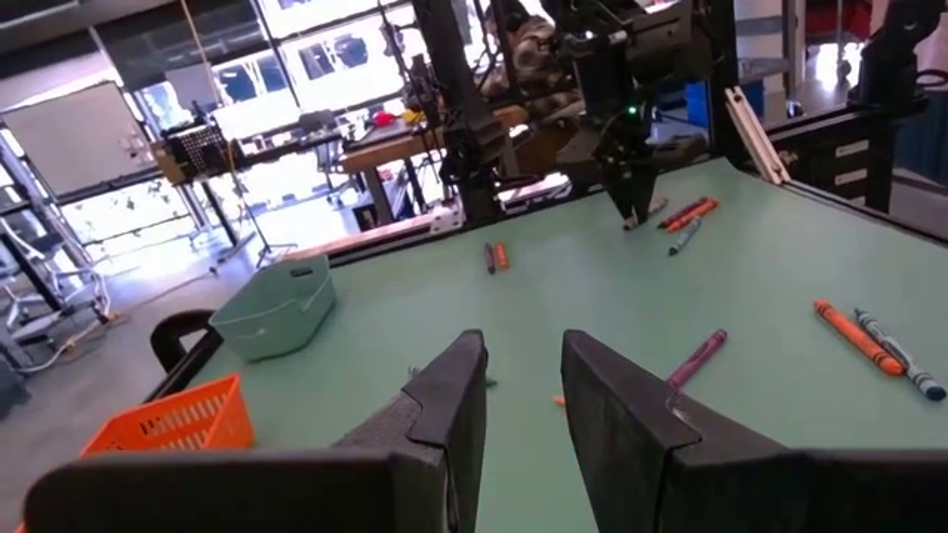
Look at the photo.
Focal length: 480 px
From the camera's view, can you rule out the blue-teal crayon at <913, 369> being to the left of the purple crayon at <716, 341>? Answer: Yes
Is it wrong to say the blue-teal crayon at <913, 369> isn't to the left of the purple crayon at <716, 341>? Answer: No
